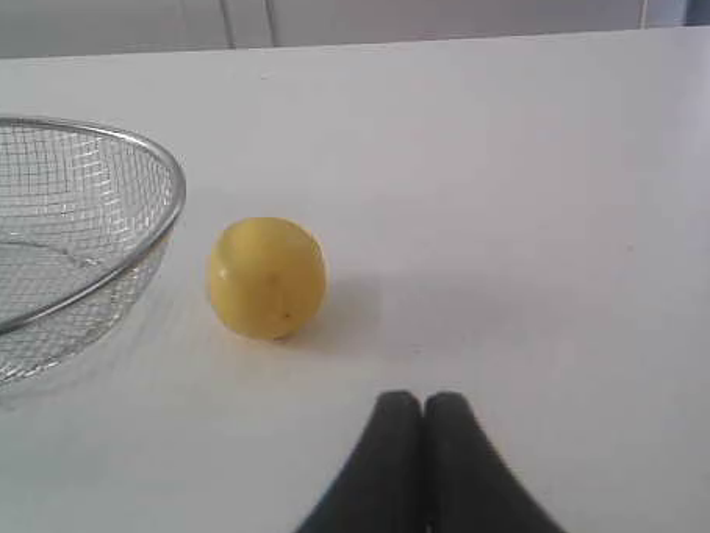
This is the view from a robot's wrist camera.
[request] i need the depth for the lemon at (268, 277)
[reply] 0.348 metres.
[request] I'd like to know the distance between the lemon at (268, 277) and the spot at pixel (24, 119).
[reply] 0.227 metres.
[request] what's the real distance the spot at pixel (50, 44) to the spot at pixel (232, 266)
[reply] 1.011 metres.
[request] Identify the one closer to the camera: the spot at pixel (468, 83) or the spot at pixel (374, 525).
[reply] The spot at pixel (374, 525).
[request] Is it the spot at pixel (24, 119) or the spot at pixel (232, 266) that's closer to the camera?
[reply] The spot at pixel (232, 266).
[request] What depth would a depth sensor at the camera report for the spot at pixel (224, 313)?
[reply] 0.362 metres.
